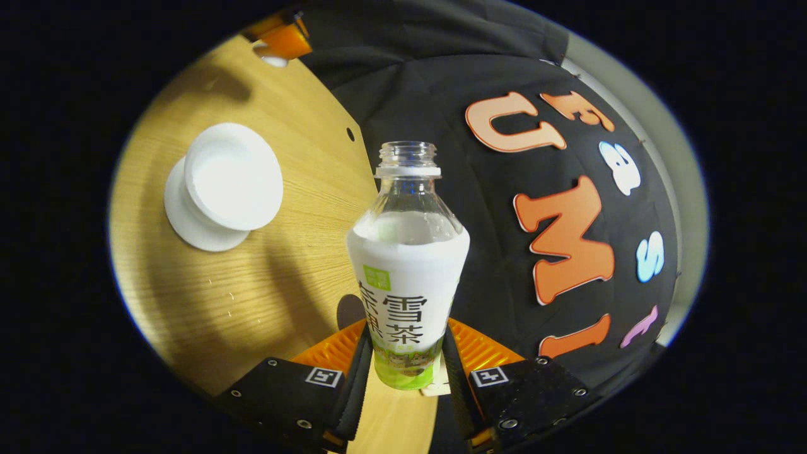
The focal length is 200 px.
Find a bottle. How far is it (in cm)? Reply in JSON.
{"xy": [407, 235], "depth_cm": 7.9}
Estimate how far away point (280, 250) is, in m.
0.206
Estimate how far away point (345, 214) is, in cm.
39.1
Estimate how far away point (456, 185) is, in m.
0.566
